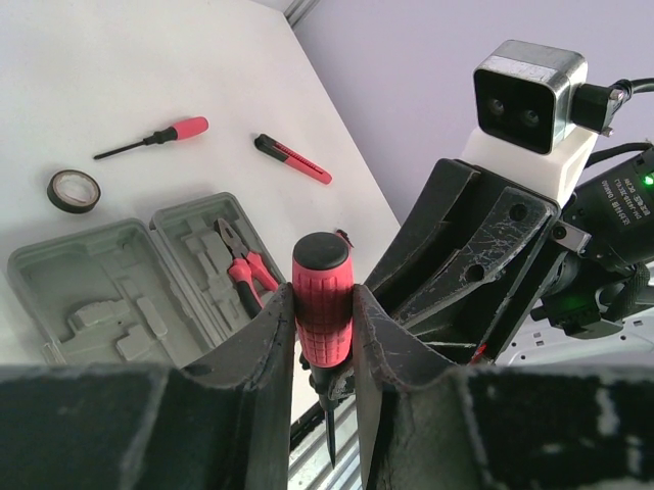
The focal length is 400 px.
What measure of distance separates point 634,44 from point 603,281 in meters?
0.56

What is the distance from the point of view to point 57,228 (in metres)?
0.36

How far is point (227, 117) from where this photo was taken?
0.59 metres

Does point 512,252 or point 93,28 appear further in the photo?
point 93,28

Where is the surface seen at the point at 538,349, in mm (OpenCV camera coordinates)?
(254, 127, 482)

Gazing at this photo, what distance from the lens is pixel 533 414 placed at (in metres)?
0.03

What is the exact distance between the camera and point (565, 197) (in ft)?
0.61

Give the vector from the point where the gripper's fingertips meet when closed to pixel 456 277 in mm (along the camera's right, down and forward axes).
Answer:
(58, -5, 25)

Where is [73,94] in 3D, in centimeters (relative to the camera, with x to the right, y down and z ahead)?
(-27.8, -16.4, 42.6)

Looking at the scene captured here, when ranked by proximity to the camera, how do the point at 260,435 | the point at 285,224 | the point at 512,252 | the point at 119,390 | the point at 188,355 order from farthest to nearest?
1. the point at 285,224
2. the point at 188,355
3. the point at 512,252
4. the point at 260,435
5. the point at 119,390

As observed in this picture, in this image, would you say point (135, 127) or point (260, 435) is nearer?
point (260, 435)

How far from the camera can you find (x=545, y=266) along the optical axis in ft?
0.61

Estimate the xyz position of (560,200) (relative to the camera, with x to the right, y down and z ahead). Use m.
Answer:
(0.108, -0.021, 0.185)

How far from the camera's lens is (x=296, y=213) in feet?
2.00

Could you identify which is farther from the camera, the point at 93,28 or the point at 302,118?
the point at 302,118

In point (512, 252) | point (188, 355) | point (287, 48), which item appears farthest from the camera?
point (287, 48)

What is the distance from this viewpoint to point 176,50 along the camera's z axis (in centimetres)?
57.1

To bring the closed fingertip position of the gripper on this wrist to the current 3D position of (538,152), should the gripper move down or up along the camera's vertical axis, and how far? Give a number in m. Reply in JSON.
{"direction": "up", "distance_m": 0.062}

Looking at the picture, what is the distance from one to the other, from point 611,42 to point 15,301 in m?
0.85

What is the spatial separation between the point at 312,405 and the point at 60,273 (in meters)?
0.30

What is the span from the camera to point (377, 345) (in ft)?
0.29

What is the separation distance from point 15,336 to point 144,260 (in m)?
0.12

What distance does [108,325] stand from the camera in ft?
1.13

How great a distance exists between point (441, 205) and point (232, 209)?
0.35 m

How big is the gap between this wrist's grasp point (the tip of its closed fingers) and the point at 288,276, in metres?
0.40

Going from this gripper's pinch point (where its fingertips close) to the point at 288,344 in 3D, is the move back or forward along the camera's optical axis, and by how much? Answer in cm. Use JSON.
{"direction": "back", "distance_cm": 3.7}

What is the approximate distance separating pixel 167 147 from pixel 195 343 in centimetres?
24.6
